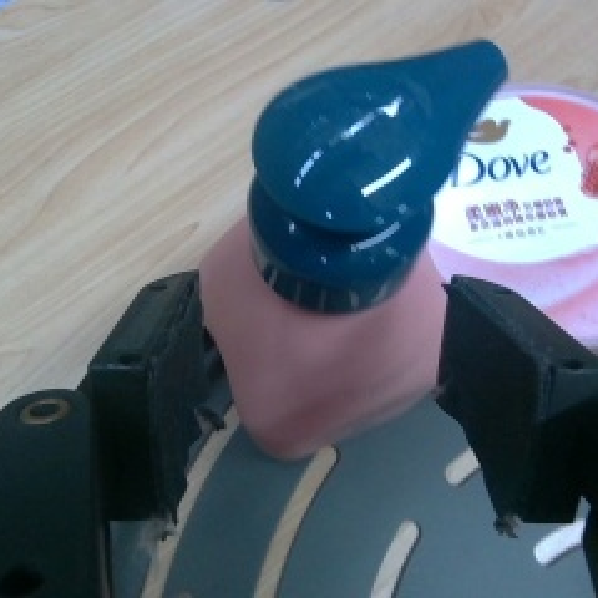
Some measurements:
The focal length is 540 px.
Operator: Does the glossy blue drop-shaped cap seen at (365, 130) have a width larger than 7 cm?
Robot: Nope
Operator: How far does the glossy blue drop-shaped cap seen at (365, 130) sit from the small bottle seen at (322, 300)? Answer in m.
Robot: 0.035 m
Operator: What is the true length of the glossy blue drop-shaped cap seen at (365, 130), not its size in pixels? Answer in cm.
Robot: 5.1 cm
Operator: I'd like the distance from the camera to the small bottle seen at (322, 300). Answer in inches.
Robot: 4.4 in
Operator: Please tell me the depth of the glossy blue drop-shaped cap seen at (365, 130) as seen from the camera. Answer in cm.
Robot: 9.6 cm
